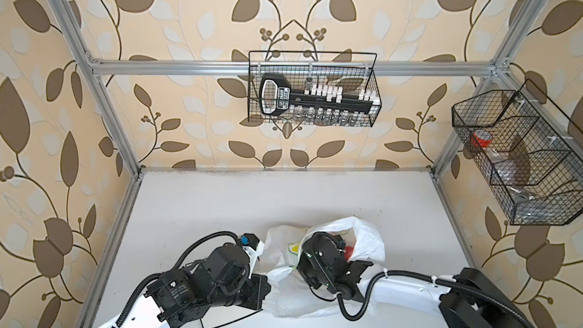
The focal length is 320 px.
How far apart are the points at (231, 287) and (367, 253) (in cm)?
34.1
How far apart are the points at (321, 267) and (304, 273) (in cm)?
14.0
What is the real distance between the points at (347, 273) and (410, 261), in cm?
42.0
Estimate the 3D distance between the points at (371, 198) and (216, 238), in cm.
70.5
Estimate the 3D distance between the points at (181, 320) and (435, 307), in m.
0.388
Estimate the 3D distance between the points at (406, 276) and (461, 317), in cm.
11.7
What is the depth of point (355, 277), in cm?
64.3
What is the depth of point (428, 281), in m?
0.525
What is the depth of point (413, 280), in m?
0.545
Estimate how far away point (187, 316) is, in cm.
49.2
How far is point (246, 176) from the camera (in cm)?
121.7
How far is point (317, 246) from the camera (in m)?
0.699
